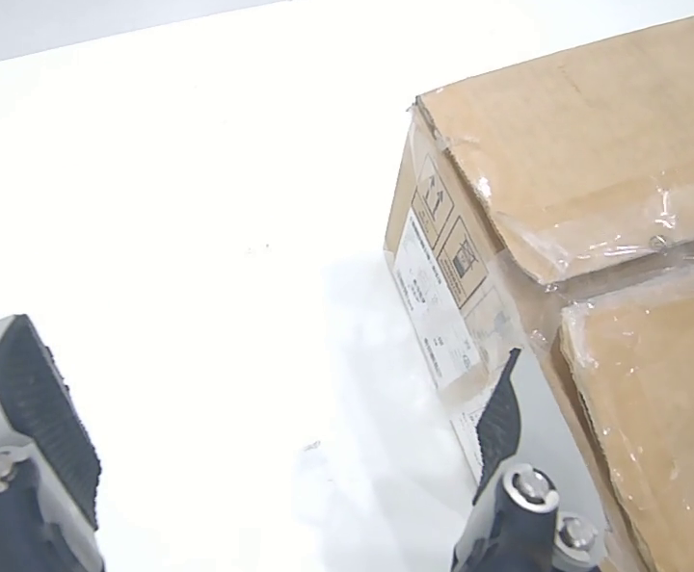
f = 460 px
The distance from the camera to point column 150, row 10 is 1331 millimetres.
Looking through the camera, point column 42, row 437 is about 82 millimetres away.
Point column 473, row 139 sits 229 millimetres from the camera.
